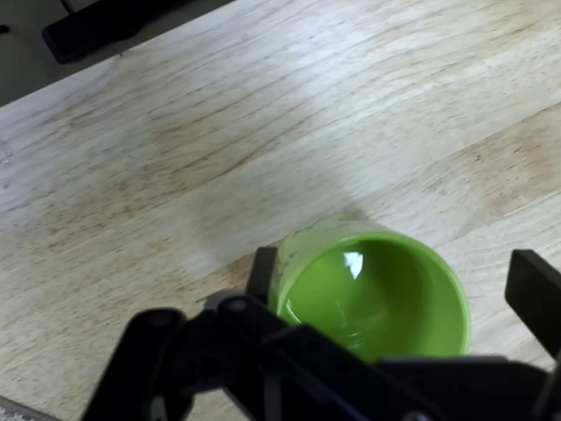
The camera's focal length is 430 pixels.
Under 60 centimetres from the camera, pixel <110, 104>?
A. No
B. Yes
B. Yes

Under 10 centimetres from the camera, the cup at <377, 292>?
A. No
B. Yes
A. No

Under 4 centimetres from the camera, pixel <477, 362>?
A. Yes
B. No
B. No

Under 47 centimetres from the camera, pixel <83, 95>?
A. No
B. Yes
B. Yes

